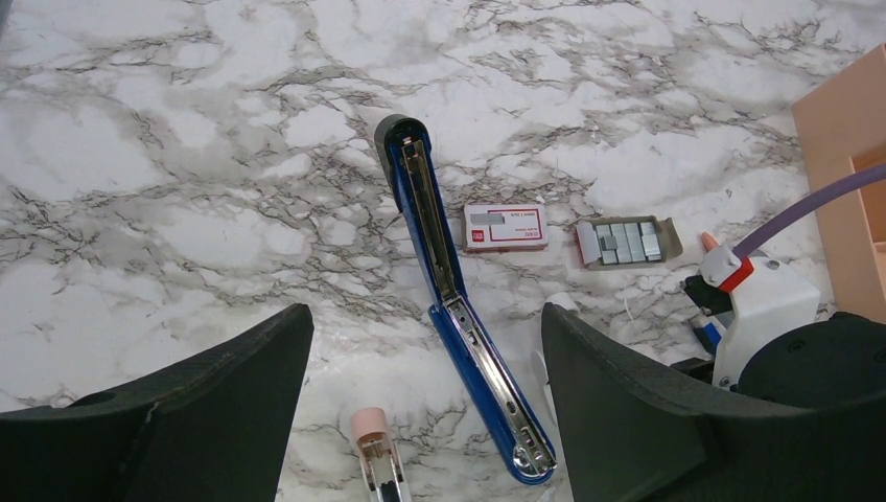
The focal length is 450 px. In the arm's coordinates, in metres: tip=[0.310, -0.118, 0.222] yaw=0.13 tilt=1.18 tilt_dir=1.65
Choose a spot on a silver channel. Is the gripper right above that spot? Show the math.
Silver channel: at (533, 455)
Going straight down, the gripper lands at: (400, 362)
Offset right in the image: about 0.096 m
Offset up in the image: about -0.065 m
Image right, in the arm's axes = (cos(yaw), sin(yaw)) = (cos(0.13), sin(0.13)) = (0.992, 0.130)
Image up, in the arm's axes = (-sin(yaw), cos(yaw)) = (-0.130, 0.992)
Move = offset right * image right + offset up * image up = 0.096 * (0.992, 0.130) + (-0.065) * (-0.130, 0.992) = (0.104, -0.052) m
Goal = tip + move = (0.310, -0.118) + (0.104, -0.052) = (0.414, -0.170) m
Length of the move = sqrt(0.104^2 + (-0.052)^2) = 0.116 m
Lined up (within 0.02 m)? 0.116 >= 0.02, so no
